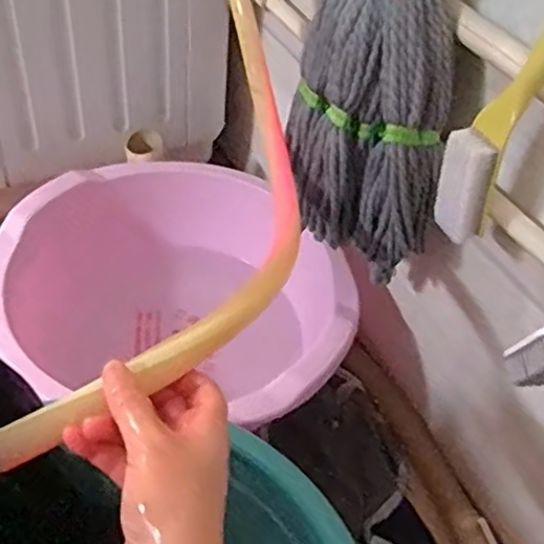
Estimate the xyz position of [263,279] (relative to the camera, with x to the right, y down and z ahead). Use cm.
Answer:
(-0.6, 0.5, 46.5)

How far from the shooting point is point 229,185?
2.968 ft

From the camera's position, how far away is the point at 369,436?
0.803 m

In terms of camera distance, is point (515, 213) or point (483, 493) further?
point (483, 493)

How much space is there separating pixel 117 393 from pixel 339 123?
1.037ft

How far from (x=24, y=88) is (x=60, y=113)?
2.27 inches

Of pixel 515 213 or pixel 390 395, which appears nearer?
pixel 515 213

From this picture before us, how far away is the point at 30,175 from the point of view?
894mm

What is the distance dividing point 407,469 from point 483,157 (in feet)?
1.382

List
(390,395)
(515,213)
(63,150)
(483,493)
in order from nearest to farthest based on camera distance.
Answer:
1. (515,213)
2. (483,493)
3. (390,395)
4. (63,150)

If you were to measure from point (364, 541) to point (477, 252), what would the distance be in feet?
1.047

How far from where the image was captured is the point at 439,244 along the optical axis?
669 mm

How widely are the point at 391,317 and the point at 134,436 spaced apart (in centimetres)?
52.4

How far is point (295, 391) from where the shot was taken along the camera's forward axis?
654mm

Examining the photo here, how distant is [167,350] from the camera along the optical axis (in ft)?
1.287

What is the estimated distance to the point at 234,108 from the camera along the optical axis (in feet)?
3.433

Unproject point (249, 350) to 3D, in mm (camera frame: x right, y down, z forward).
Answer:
(-22, 77, 676)

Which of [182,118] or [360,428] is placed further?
[182,118]

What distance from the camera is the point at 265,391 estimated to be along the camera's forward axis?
2.121 feet

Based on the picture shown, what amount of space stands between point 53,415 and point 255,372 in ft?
1.035

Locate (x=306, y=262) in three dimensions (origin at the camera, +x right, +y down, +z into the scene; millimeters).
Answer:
(38, -11, 751)

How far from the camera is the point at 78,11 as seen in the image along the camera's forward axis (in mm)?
782

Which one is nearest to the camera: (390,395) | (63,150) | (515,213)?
(515,213)
